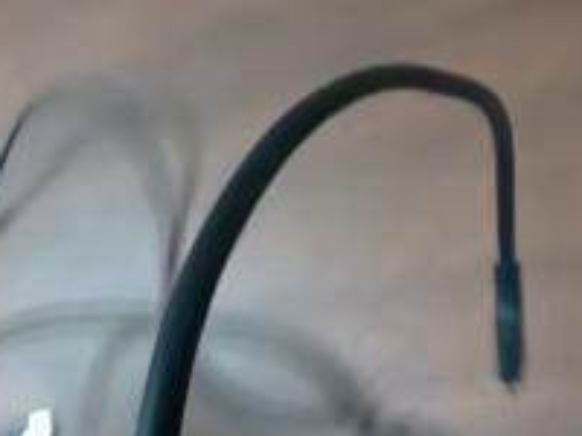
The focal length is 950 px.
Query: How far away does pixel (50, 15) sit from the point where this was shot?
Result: about 531 mm
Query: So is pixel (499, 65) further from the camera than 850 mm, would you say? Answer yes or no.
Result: no
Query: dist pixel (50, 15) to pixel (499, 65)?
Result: about 273 mm
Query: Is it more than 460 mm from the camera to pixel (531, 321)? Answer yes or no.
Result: no
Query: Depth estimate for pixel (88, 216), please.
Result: about 469 mm
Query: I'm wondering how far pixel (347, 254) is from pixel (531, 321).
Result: about 77 mm
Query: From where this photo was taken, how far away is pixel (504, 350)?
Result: about 346 mm
